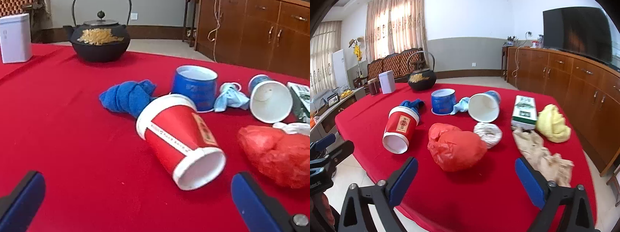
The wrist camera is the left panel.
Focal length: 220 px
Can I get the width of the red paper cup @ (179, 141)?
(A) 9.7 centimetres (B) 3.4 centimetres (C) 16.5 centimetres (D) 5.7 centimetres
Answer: (D) 5.7 centimetres
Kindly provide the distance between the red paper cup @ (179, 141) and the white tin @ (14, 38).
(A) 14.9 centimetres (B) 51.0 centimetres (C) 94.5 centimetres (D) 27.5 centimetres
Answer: (B) 51.0 centimetres
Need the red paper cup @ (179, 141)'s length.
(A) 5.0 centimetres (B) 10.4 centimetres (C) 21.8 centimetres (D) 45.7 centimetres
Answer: (B) 10.4 centimetres
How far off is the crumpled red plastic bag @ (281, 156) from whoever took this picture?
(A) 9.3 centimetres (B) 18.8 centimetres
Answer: (B) 18.8 centimetres
